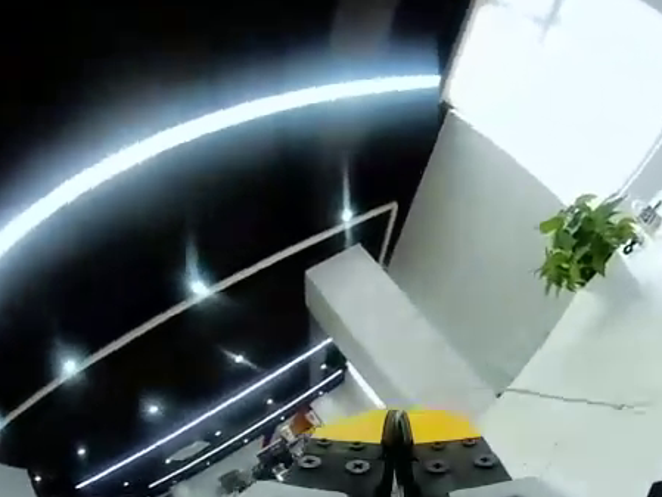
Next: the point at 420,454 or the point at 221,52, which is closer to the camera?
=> The point at 420,454
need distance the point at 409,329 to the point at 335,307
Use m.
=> 0.74 metres
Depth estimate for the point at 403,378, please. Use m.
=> 2.52 metres
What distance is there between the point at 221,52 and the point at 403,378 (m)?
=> 2.82 metres
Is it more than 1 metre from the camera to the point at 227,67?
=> Yep
